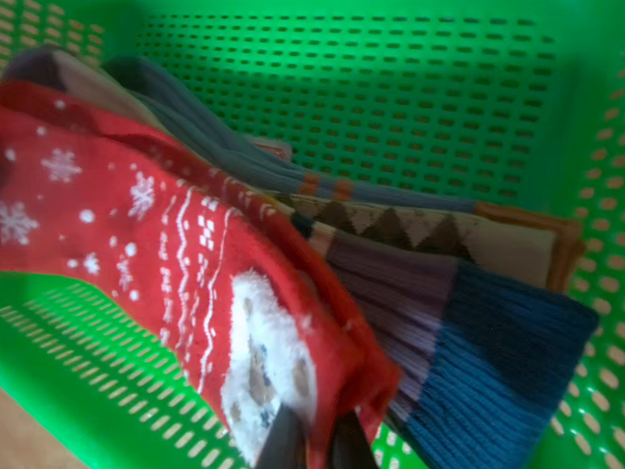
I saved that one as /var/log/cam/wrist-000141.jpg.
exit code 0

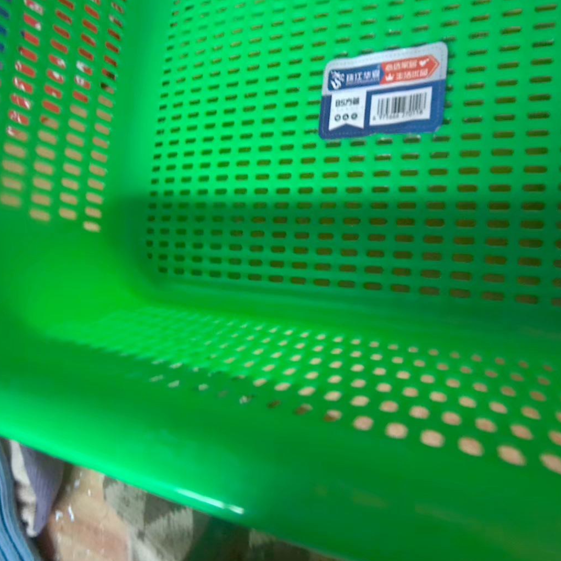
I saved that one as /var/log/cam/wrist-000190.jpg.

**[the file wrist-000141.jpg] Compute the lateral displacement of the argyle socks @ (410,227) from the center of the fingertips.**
3.9cm to the right, roughly.

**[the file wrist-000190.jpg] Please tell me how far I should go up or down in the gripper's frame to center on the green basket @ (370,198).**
4.9cm up.

